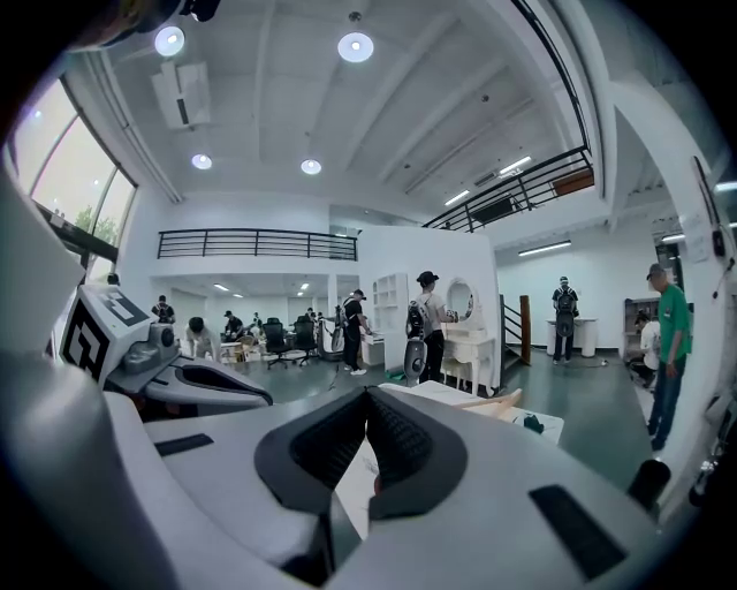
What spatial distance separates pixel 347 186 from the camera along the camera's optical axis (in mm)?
4957

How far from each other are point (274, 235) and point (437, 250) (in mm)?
3969

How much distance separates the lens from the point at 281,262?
4.020 m

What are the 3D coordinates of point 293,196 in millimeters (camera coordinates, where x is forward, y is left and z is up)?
(4327, 2221, 2945)

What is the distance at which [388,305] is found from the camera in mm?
3373

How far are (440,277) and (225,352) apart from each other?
4.759m

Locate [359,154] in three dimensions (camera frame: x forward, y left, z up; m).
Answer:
(4.295, 0.310, 4.287)

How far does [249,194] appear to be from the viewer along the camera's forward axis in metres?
3.828

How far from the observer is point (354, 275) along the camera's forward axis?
15.826 feet

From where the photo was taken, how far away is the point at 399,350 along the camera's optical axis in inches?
118.55

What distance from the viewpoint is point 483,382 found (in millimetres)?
1863

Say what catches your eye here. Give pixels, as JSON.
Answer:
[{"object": "hangers", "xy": [495, 399]}]

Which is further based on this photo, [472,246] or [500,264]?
[500,264]

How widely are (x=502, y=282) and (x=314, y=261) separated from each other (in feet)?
16.052

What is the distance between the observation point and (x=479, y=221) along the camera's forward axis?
3.550 meters

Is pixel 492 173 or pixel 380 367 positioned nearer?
pixel 380 367

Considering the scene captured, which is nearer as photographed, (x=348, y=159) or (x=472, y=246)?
(x=472, y=246)

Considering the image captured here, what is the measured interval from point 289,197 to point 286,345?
4.022 metres
